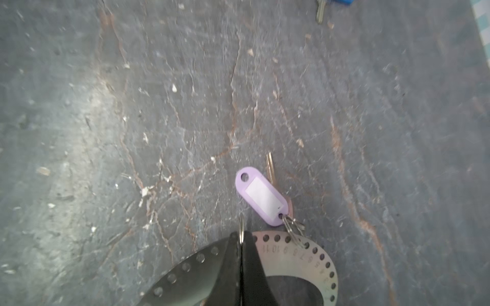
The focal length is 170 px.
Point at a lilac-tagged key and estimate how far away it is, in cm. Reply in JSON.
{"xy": [256, 189], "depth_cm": 13.2}
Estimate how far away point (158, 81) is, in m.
0.127
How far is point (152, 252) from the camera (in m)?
0.106
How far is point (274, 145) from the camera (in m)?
0.145
